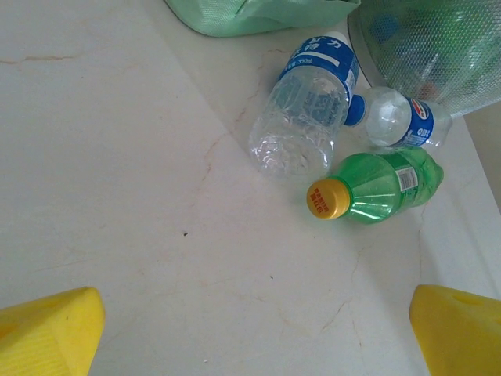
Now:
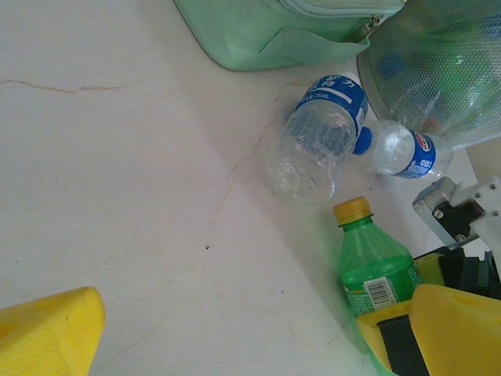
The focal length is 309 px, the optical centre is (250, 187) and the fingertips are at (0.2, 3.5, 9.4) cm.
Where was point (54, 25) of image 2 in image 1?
out of view
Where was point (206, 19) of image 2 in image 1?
out of view
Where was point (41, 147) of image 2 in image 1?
out of view
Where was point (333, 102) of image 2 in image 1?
[319, 66]
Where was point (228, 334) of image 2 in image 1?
[212, 325]
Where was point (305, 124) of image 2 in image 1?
[289, 95]
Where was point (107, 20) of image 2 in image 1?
out of view
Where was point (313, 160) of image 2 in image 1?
[300, 135]
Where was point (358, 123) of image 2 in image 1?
[348, 87]
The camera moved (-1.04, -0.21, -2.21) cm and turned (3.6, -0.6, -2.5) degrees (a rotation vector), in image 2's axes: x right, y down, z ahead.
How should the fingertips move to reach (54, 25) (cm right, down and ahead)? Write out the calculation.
In image 1: out of view, so can't triangulate
Depth ~ 20.1 cm
Right of the camera ~ -13.0 cm
Down from the camera ~ -10.7 cm
From the fingertips = (right, down, depth) - fingertips = (-13.0, -10.7, 20.1) - (0.2, 3.5, 9.4) = (-13.2, -14.2, 10.7) cm
Between the fingers? no
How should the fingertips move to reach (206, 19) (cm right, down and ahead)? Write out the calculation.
In image 1: out of view, so can't triangulate
Depth ~ 25.1 cm
Right of the camera = (x - centre x) * depth / focal length = (206 - 250) * 25.1 / 309 = -3.6 cm
Down from the camera = (y - centre y) * depth / focal length = (19 - 187) * 25.1 / 309 = -13.6 cm
From the fingertips = (right, down, depth) - fingertips = (-3.6, -13.6, 25.1) - (0.2, 3.5, 9.4) = (-3.8, -17.1, 15.7) cm
Between the fingers? no
